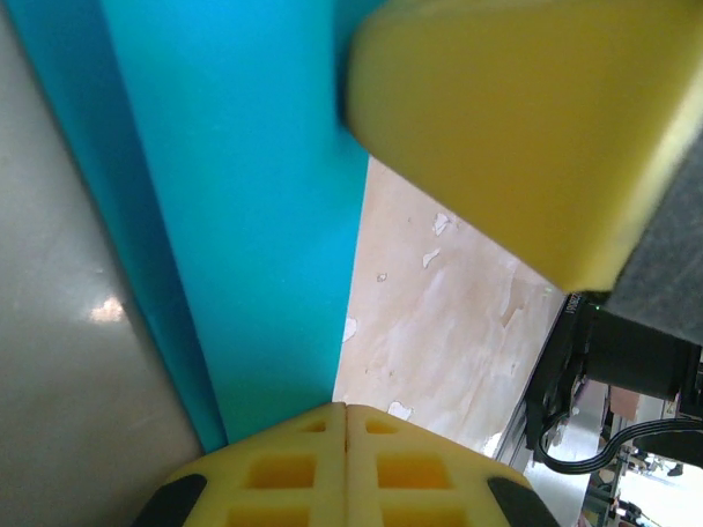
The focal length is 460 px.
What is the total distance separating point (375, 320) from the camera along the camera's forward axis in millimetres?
110

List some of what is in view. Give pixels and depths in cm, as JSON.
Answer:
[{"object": "paper plane", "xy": [245, 213], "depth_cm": 5.9}]

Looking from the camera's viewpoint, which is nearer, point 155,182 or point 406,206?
point 155,182

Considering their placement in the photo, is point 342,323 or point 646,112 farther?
point 342,323

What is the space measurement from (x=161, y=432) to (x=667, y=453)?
0.34 m

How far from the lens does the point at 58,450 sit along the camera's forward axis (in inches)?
2.12

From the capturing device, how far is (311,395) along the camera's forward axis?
8.6cm

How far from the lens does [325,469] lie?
0.219 ft

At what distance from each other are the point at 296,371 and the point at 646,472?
4.08 meters

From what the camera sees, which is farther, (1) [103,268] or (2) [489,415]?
(2) [489,415]

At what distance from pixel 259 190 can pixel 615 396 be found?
1.07m

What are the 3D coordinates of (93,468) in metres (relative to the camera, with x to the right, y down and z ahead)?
(-0.034, 0.027, 0.058)

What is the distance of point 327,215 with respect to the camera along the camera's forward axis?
2.81 inches

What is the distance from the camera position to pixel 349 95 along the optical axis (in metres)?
0.06

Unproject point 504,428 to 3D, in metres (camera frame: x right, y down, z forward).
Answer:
(0.079, 0.085, 0.235)

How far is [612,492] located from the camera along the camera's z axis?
3.10 metres

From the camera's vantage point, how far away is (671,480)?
125.88 inches

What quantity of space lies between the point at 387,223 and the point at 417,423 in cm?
7.0
